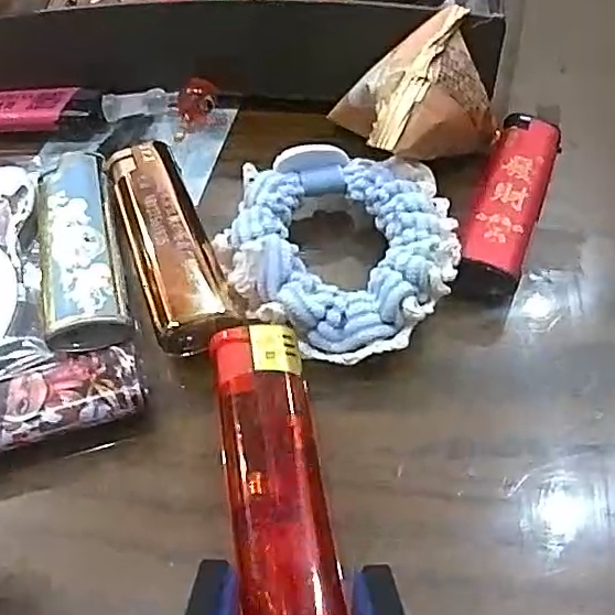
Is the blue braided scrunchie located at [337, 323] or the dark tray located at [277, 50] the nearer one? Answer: blue braided scrunchie
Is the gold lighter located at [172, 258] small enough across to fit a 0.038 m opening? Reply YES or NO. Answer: YES.
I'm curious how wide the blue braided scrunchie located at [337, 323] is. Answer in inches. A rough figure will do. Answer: 2
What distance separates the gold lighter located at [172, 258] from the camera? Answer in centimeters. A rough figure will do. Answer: 17
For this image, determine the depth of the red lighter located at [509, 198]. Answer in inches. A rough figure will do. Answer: 7
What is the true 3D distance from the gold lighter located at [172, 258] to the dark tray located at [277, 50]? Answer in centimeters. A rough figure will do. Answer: 9
